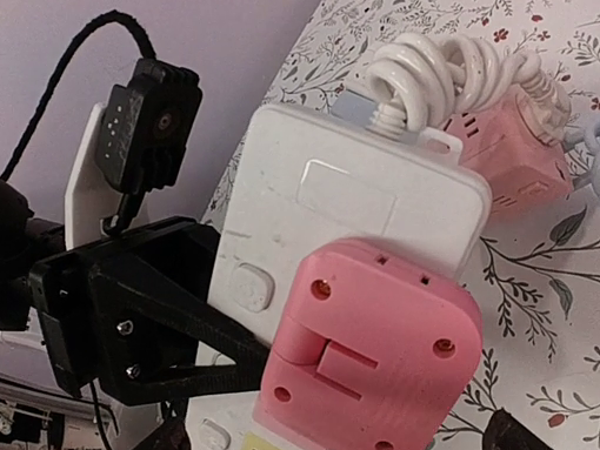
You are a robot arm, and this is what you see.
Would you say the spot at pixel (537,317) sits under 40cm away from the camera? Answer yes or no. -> Yes
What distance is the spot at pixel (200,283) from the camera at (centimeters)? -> 18.9cm
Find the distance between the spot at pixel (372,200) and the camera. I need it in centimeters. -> 11.2cm
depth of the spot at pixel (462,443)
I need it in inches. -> 8.4in
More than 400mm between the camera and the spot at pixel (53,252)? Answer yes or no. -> No
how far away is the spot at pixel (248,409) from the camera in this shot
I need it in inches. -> 5.9in
